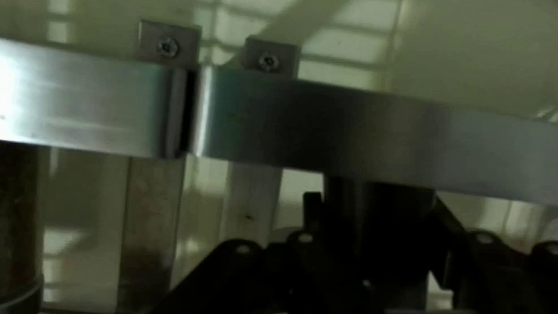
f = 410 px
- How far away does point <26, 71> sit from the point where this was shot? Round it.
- 4 inches.
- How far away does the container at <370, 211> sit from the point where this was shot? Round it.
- 5 inches.
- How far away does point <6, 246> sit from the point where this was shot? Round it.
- 6 inches.
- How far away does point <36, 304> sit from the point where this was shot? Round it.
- 6 inches.
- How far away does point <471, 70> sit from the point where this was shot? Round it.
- 8 inches.
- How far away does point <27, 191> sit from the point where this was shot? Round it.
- 6 inches.
